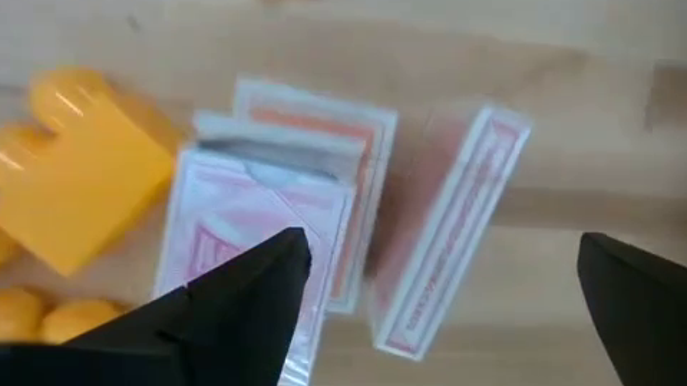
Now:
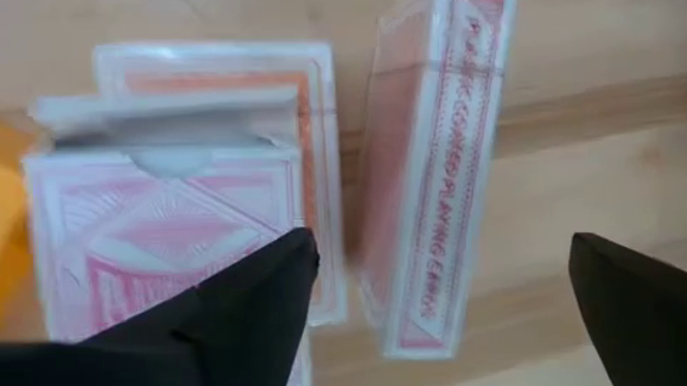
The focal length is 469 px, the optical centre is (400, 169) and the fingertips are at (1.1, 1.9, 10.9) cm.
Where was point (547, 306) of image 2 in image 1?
[511, 351]
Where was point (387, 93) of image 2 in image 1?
[427, 163]
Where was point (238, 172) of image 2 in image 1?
[311, 194]
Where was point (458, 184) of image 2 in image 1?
[455, 248]
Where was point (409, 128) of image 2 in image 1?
[433, 198]
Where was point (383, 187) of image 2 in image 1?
[406, 225]
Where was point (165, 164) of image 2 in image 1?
[265, 176]
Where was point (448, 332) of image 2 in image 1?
[421, 343]
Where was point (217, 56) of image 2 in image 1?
[317, 106]
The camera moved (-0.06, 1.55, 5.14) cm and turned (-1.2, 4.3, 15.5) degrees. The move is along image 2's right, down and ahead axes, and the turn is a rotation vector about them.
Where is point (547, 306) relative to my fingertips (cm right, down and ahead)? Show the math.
Match in image 1: (511, 351)
Lens distortion: small
Without the rotation = (511, 351) rotated by (1.2, -4.3, -15.5) degrees = (516, 306)
Disparity in x = 516 − 547 = -31 px
Pixels from centre = 516 − 400 = 116 px
Depth = (focal length × move right − pixels from centre × move ahead) / disparity = (469 × (-0.06) − 116 × 5.14) / (-31) = (-28.14 − 596.24) / (-31) = -624.38 / (-31) = 20.1 cm
Right of the camera = (x − centre x) × depth / focal length = (547 − 400) × 20.1 / 469 = 6.3 cm
Down from the camera = (y − centre y) × depth / focal length = (306 − 169) × 20.1 / 469 = 5.9 cm
Offset = (right, down, depth) − fingertips = (6.3, 5.9, 20.1) − (1.1, 1.9, 10.9) = (5.2, 4.0, 9.2) cm
Between the fingers? no
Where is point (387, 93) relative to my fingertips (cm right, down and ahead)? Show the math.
Match in image 1: (427, 163)
Lens distortion: small
Without the rotation = (427, 163) rotated by (1.2, -4.3, -15.5) degrees = (388, 151)
Disparity in y = 151 − 93 = 58 px
Pixels from centre = 151 − 169 = -18 px
Depth = (focal length × move down − pixels from centre × move ahead) / disparity = (469 × 1.55 − (-18) × 5.14) / 58 = (726.95 − (-92.52)) / 58 = 819.47 / 58 = 14.1 cm
Right of the camera = (x − centre x) × depth / focal length = (387 − 400) × 14.1 / 469 = -0.4 cm
Down from the camera = (y − centre y) × depth / focal length = (93 − 169) × 14.1 / 469 = -2.3 cm
Offset = (right, down, depth) − fingertips = (-0.4, -2.3, 14.1) − (1.1, 1.9, 10.9) = (-1.5, -4.2, 3.2) cm
Between the fingers? no
